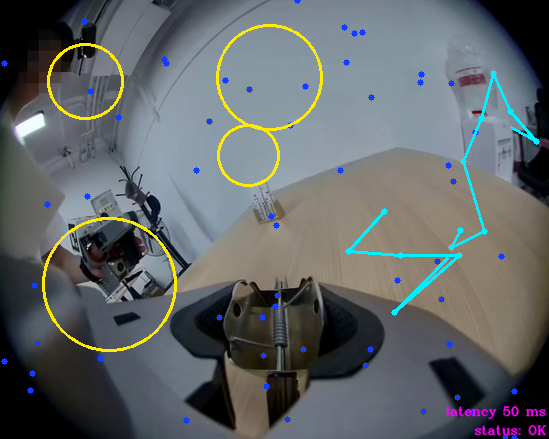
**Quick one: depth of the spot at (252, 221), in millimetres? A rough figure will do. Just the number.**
579

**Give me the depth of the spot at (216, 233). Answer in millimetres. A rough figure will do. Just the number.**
1513

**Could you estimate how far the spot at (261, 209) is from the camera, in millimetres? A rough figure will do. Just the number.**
476

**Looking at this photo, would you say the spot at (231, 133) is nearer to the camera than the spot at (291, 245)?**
no

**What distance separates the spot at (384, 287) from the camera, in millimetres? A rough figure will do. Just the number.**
117

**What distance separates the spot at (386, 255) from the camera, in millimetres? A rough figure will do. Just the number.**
149

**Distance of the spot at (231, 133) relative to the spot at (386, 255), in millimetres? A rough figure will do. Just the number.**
1088

